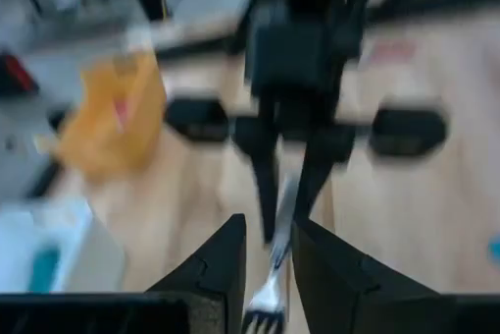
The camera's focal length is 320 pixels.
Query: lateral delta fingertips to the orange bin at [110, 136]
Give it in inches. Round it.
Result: 7 inches left to line up with the orange bin at [110, 136].
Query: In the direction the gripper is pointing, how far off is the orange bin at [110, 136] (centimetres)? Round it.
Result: Around 28 centimetres to go.
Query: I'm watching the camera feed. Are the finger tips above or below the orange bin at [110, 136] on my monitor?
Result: The finger tips appear below the orange bin at [110, 136] in the camera image.
